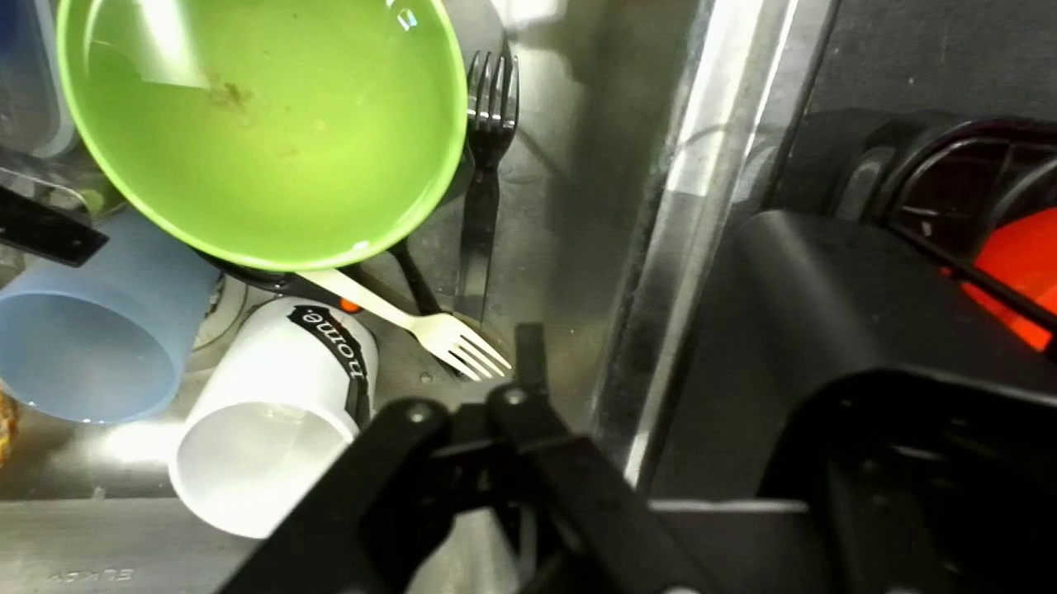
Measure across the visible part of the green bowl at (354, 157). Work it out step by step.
Physical size ≈ 14.3 cm
Edges: (81, 136), (466, 136)
Size in the image = 466 - 81 = 385 px
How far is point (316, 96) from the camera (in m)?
0.278
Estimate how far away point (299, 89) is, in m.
0.276
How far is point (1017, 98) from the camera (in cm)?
22.5
